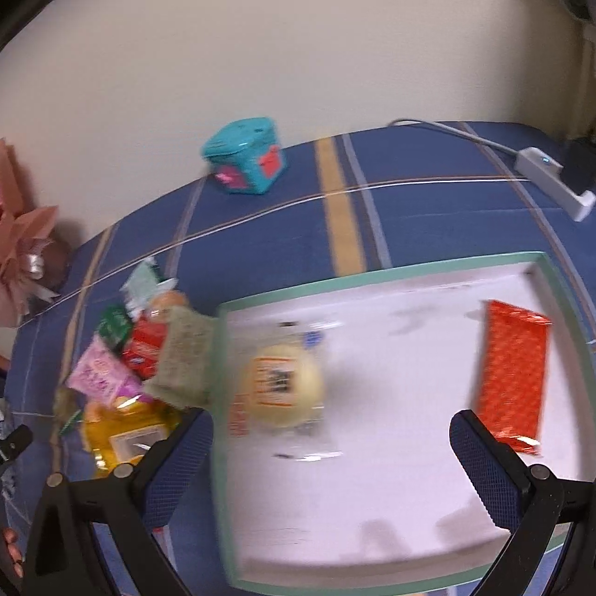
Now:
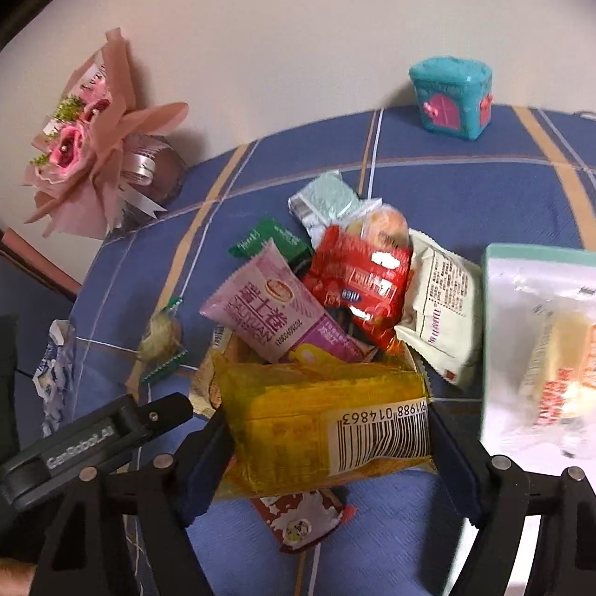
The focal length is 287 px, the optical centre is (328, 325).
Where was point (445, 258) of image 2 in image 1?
[190, 321]
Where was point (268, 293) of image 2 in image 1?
[96, 369]
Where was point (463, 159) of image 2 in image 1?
[246, 218]
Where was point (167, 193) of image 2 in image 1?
[59, 278]
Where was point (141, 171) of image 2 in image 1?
[34, 269]
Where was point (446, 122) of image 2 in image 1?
[238, 185]
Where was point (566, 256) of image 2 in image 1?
[293, 293]
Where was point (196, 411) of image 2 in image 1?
[88, 451]
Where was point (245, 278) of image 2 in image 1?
[85, 361]
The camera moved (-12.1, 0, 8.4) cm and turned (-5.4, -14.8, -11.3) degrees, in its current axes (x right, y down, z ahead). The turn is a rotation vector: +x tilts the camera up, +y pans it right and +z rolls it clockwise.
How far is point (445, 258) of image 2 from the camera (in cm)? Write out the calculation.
Match in image 1: (190, 321)
Lens distortion: too large to triangulate
Estimated depth: about 16.2 cm
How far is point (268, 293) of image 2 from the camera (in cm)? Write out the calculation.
Match in image 1: (96, 369)
Lens distortion: too large to triangulate
Estimated depth: about 15.9 cm
